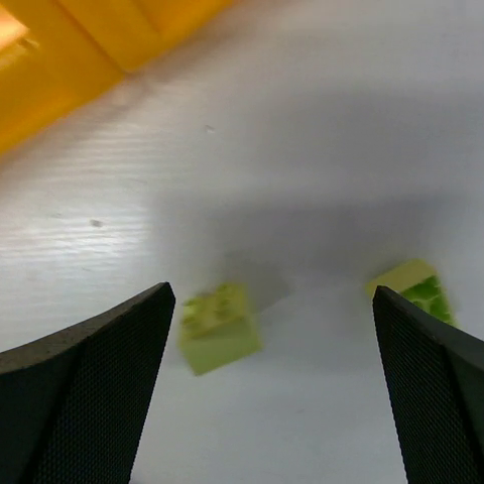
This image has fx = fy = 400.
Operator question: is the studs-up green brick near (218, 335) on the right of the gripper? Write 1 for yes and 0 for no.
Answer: 0
